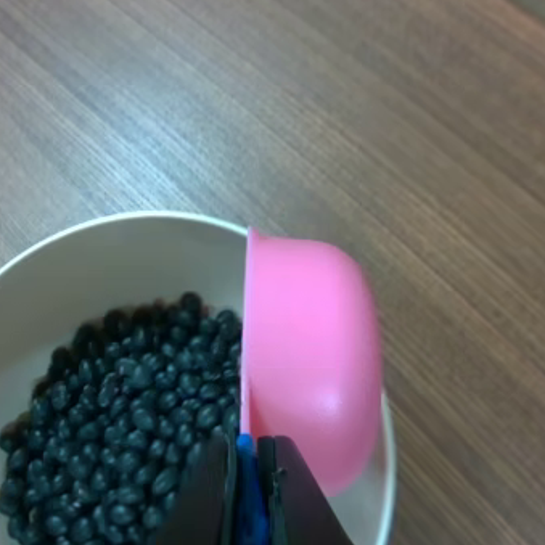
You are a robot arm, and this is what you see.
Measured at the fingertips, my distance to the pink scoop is 3.3 cm.
